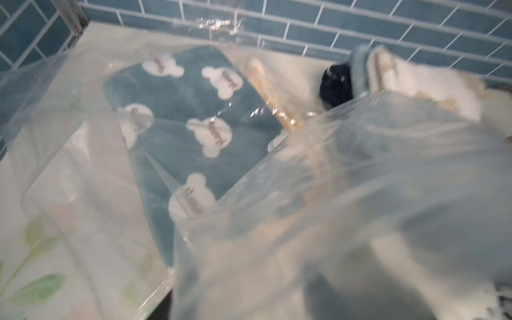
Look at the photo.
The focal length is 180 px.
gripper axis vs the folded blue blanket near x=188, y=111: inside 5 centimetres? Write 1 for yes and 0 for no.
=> 0
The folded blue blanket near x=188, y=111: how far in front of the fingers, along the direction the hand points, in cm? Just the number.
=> 25.0
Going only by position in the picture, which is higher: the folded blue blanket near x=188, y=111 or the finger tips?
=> the folded blue blanket near x=188, y=111
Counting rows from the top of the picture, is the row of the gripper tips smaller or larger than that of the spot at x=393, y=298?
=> smaller
